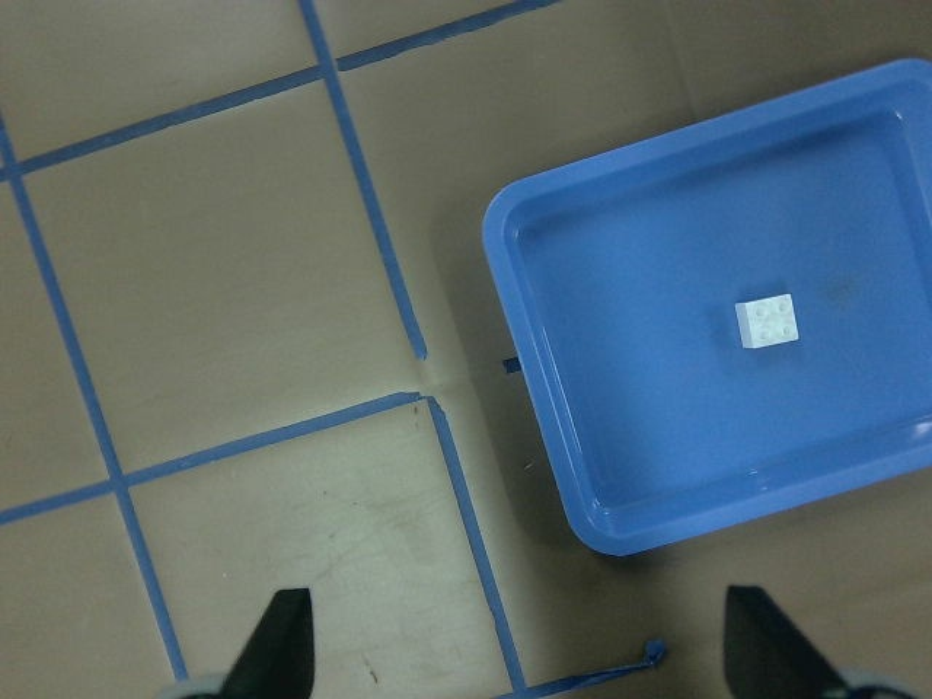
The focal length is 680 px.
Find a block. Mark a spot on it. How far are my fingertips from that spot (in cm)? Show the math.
Where the fingertips would meet: pixel (522, 594), depth ≈ 16.0 cm
Block: pixel (765, 319), depth ≈ 46.3 cm
Ahead = object depth - fingertip depth = 46.3 - 16.0 = 30.3 cm
Right of the fingertips ≈ 19.0 cm
Down from the fingertips ≈ -8.0 cm
Distance = sqrt(ahead^2 + right^2 + down^2) = sqrt(30.3^2 + 19.0^2 + (-8.0)^2) = 36.6 cm
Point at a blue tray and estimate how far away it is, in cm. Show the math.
Location: (685, 433)
Edges: (698, 124), (813, 500)
Apparent size = sqrt((813 - 698)^2 + (500 - 124)^2) = 393 px
Physical size ≈ 26.6 cm
Depth = focal length * physical size / apparent size = 680 * 26.6 / 393 = 46.0 cm
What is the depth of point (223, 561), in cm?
49.9
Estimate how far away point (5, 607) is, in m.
0.50
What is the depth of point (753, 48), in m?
0.47
